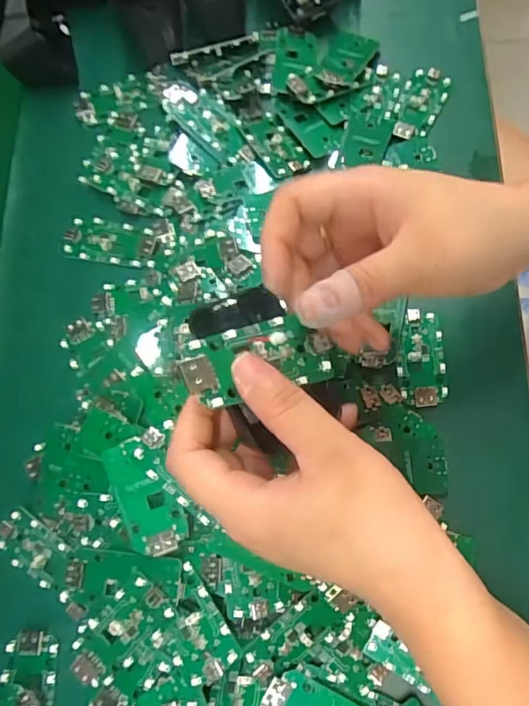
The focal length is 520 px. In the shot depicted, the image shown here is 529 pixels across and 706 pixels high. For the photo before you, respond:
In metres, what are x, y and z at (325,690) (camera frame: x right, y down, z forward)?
(0.032, 0.174, 0.245)

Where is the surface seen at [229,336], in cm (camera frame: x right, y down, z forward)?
(-1.3, -0.5, 22.1)

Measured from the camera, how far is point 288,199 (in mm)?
236

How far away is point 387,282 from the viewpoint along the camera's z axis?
0.219m

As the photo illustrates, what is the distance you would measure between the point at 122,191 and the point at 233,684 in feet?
1.061

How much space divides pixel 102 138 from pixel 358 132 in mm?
185

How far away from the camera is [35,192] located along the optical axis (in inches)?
16.27

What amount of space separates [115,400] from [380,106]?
0.278 m

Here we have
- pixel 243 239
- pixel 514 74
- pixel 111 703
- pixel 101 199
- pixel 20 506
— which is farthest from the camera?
pixel 514 74

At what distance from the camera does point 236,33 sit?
1.414 ft

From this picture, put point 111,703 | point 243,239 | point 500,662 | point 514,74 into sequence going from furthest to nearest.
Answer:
point 514,74, point 243,239, point 111,703, point 500,662

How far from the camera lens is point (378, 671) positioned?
9.76 inches

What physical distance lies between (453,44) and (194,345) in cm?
34.6

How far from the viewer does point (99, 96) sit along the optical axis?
441 millimetres

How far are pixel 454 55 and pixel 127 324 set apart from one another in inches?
12.26

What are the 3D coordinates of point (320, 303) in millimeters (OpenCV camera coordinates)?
(25, -19, 220)

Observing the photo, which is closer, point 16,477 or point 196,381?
point 196,381

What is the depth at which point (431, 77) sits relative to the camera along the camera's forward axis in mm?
401

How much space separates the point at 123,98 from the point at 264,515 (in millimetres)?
366

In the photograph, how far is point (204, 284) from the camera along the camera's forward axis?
347mm

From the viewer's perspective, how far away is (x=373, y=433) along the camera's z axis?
291 mm

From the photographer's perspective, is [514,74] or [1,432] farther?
[514,74]

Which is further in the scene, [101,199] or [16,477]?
[101,199]
